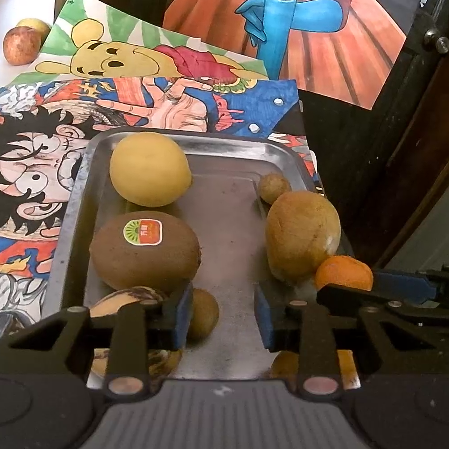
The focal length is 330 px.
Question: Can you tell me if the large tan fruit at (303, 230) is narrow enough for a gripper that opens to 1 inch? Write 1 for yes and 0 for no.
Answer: 0

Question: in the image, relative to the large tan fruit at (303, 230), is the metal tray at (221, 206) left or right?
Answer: left

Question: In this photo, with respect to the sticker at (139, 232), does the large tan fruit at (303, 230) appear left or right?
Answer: right

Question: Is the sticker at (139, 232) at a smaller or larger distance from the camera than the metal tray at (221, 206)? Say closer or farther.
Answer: closer

